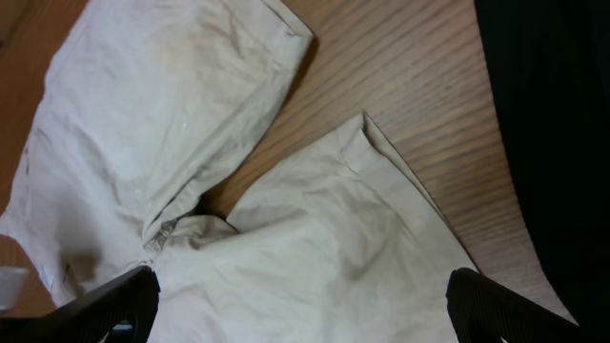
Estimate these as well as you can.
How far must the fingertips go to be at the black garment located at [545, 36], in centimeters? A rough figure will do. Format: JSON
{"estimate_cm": 22}
